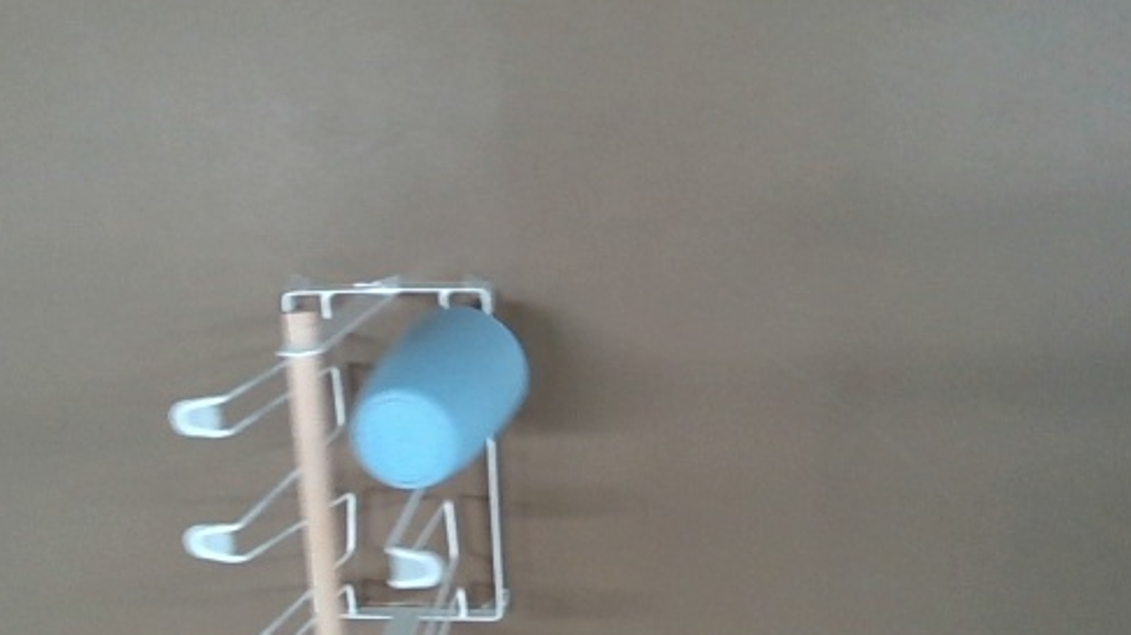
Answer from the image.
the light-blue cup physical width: 70 millimetres
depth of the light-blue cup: 438 millimetres
